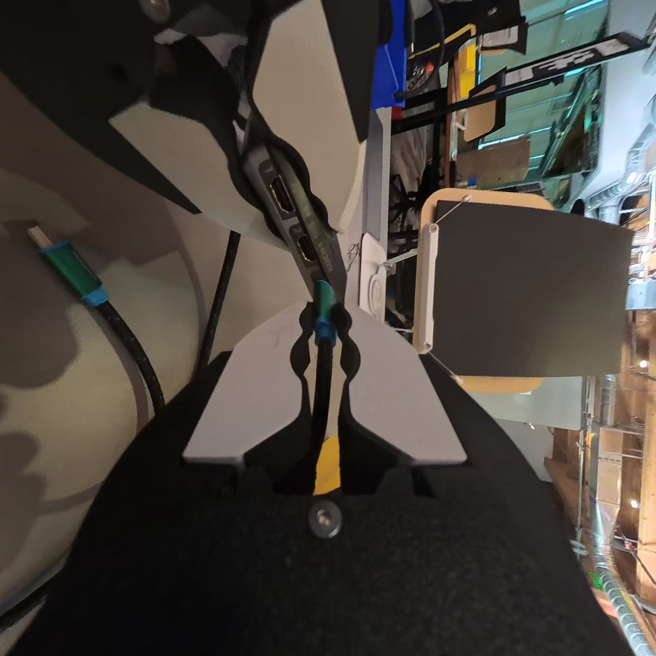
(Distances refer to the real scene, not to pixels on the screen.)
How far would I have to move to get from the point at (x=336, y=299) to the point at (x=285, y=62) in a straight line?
9.6 cm.
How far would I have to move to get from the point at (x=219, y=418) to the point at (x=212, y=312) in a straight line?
16.4 cm.
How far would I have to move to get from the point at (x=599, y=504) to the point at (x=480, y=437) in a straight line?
635.9 cm.
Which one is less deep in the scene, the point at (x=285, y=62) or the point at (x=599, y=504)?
The point at (x=285, y=62).
